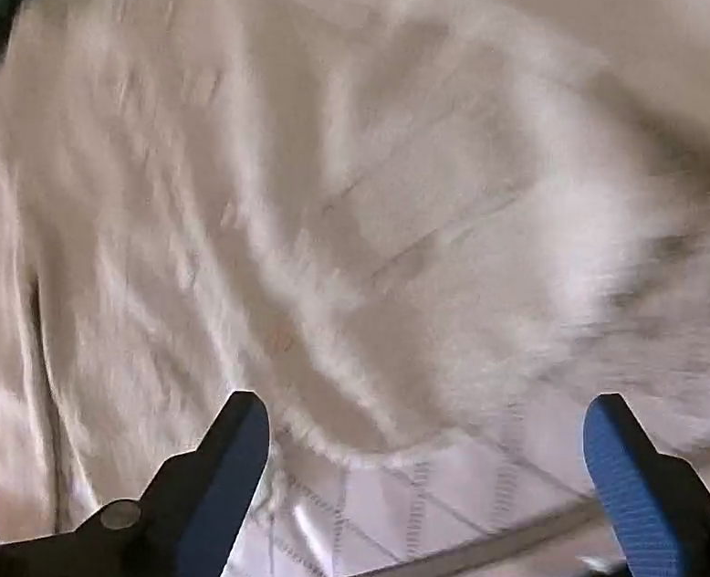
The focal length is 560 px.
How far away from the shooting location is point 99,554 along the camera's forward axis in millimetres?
73

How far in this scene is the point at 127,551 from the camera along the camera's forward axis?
75mm

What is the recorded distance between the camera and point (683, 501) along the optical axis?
0.073 meters

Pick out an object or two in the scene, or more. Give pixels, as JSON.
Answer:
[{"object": "blurred white jacket", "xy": [283, 146]}]

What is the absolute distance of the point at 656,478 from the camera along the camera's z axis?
80mm

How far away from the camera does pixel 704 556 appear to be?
63 millimetres
